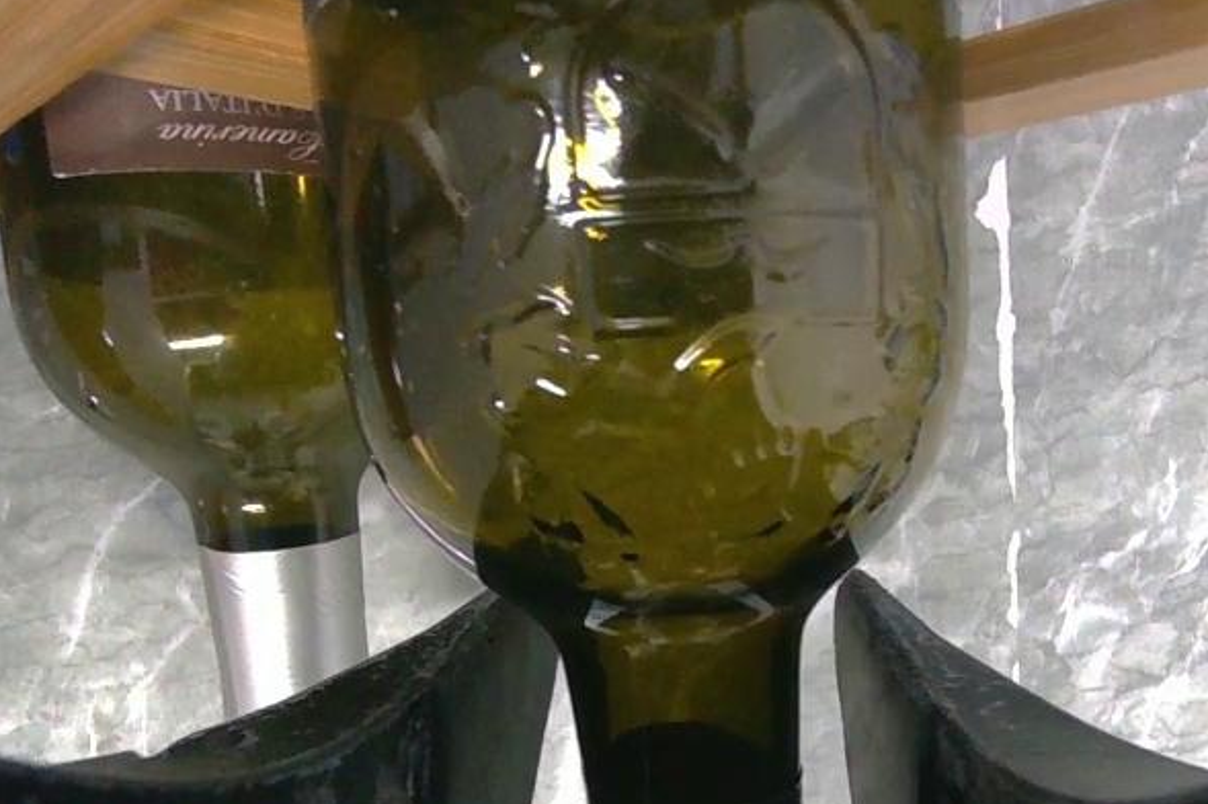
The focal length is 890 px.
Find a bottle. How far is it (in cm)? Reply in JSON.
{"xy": [647, 175], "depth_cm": 8.0}
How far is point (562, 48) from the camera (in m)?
0.08
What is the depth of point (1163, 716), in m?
0.29
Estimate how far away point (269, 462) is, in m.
0.16
